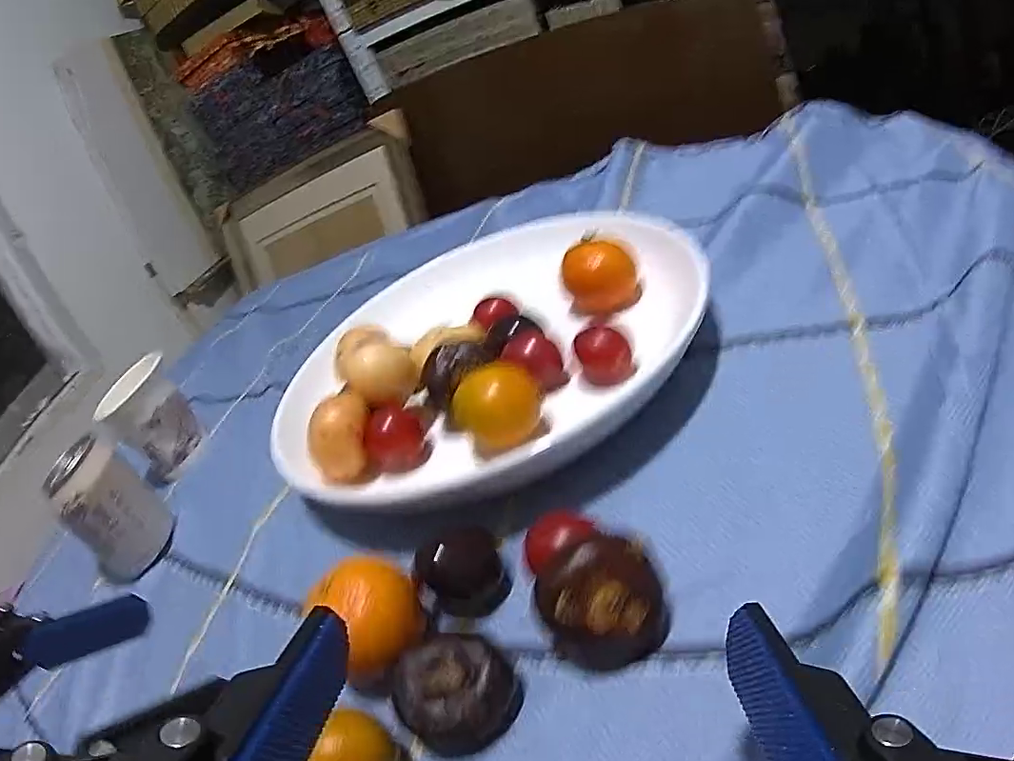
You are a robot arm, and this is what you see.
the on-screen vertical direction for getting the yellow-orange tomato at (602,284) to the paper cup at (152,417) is down
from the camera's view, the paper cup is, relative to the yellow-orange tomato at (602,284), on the left.
